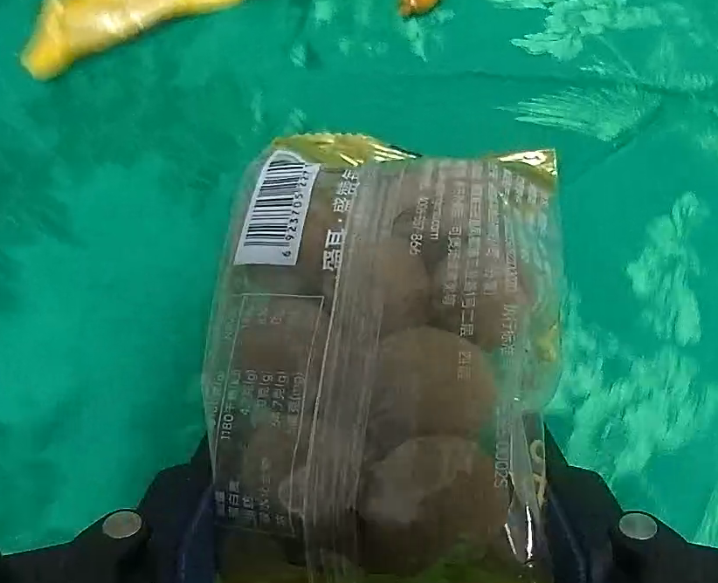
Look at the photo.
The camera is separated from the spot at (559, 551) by 7.6 centimeters.
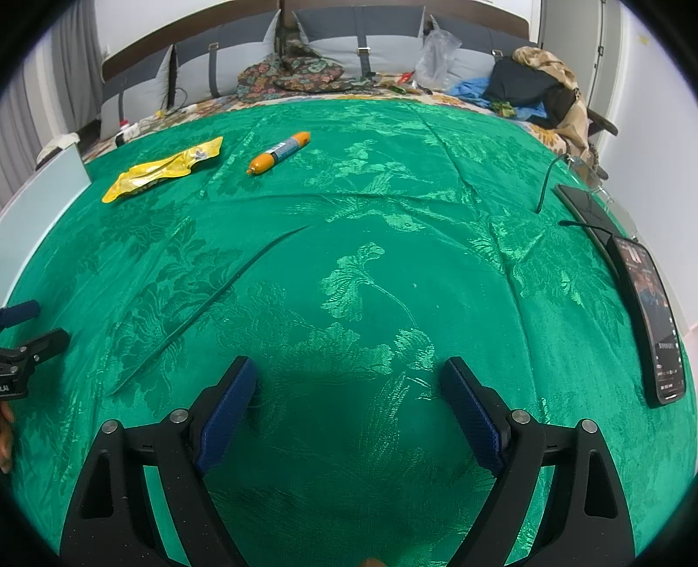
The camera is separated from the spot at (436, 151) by 26.4 centimeters.
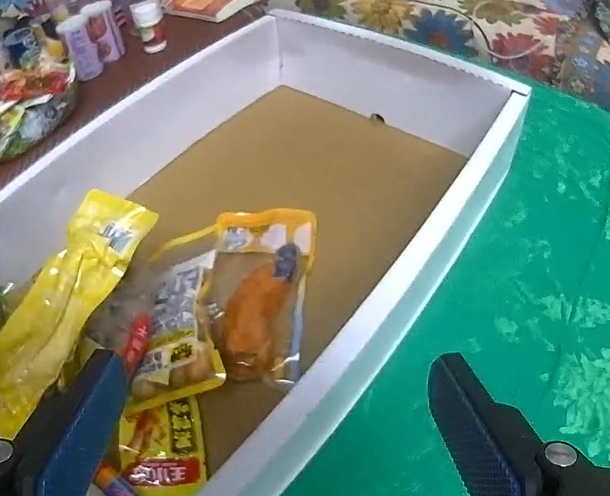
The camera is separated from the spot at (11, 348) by 22.6 centimeters.
